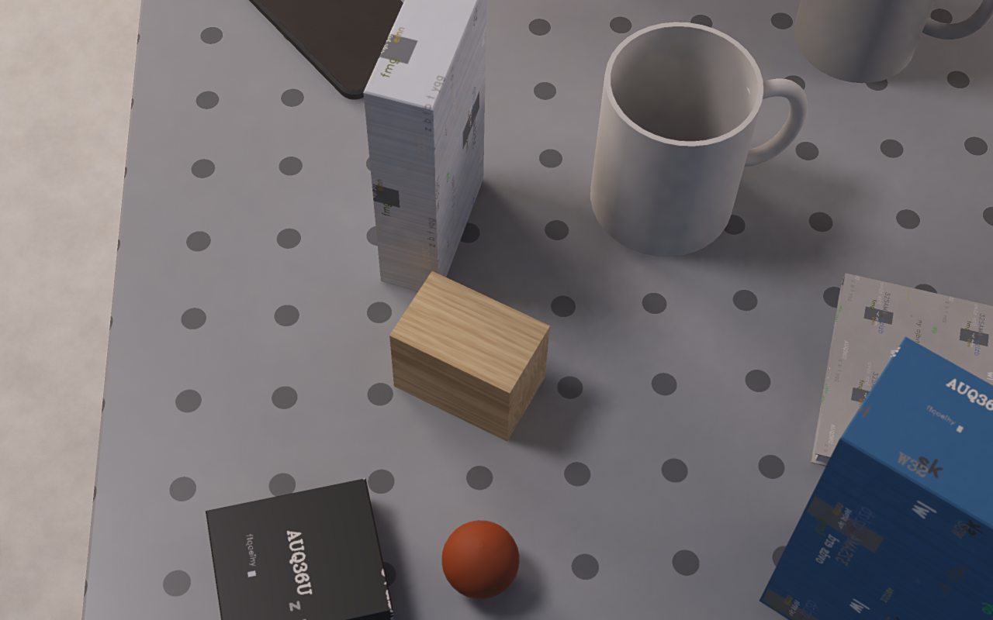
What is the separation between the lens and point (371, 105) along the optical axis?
72.4cm

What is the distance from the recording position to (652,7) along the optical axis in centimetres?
97.9

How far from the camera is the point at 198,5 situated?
3.193ft

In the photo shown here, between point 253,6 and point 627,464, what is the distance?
0.400 m

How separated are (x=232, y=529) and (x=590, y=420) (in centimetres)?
20.4

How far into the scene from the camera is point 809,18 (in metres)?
0.936

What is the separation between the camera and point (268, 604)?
73.7 cm

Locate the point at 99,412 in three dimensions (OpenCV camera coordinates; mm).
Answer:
(-488, 126, 1828)

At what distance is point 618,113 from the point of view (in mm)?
796

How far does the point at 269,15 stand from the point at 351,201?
153mm

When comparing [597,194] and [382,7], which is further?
[382,7]

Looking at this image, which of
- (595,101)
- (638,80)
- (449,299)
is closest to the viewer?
(449,299)

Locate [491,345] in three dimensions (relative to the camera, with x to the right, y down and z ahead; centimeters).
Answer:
(-0.3, 1.9, 78.0)

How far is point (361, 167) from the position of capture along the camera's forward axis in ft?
2.980

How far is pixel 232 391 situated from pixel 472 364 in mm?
146

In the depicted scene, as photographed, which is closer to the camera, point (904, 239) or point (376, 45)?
point (904, 239)

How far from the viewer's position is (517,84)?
94.4cm
